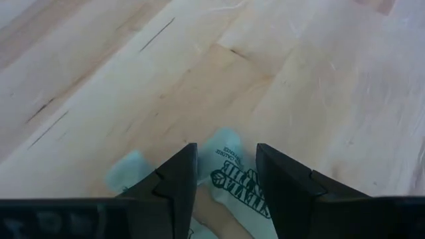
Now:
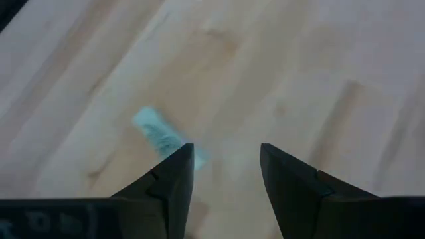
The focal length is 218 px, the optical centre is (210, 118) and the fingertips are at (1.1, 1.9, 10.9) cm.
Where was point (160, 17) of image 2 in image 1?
[163, 23]
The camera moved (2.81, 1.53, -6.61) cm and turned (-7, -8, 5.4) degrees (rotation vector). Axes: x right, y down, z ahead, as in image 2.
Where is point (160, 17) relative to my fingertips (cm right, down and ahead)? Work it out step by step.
Same point in image 1: (163, 23)
Lens distortion: small
With the camera's turn undone = (163, 23) rotated by (7, 8, -5.4) degrees = (182, -4)
Shift in x = 182 - 160 = 22 px
Pixels from centre = 182 - 210 = -28 px
Depth = (focal length * move right - pixels from centre * move ahead) / shift = (218 * 2.81 - (-28) * (-6.61)) / 22 = (612.58 - 185.08) / 22 = 427.5 / 22 = 19.4 cm
Right of the camera = (x - centre x) * depth / focal length = (160 - 210) * 19.4 / 218 = -4.4 cm
Down from the camera = (y - centre y) * depth / focal length = (17 - 118) * 19.4 / 218 = -9.0 cm
Offset = (right, down, depth) - fingertips = (-4.4, -9.0, 19.4) - (1.1, 1.9, 10.9) = (-5.5, -10.9, 8.5) cm
Is that point where the fingertips would close? no
